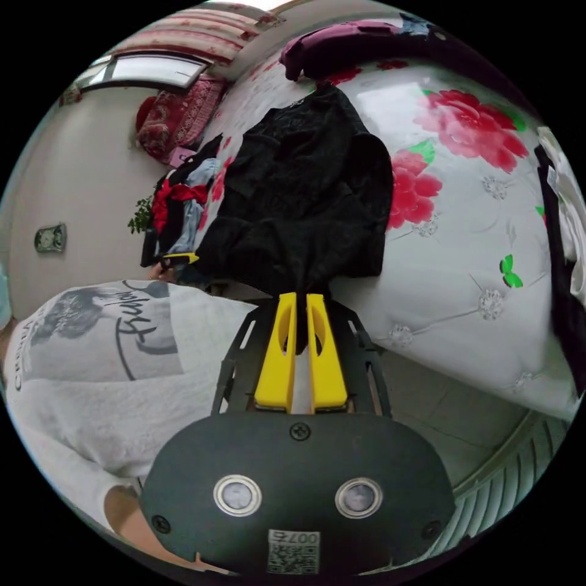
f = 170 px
I need to know if the spot at x=378, y=257 is closer than 11cm to the camera.
A: Yes
B: No
Answer: B
Tell me the distance from the viewpoint to the spot at x=392, y=272.
A: 13.4cm
B: 21.4cm
C: 54.4cm
D: 34.1cm
Answer: B
Of the spot at x=196, y=215 and the spot at x=420, y=361, which sits deeper in the scene?
A: the spot at x=420, y=361
B: the spot at x=196, y=215
Answer: B
what is distance of the spot at x=387, y=283 to the camera
A: 21.9cm
B: 13.1cm
Answer: A
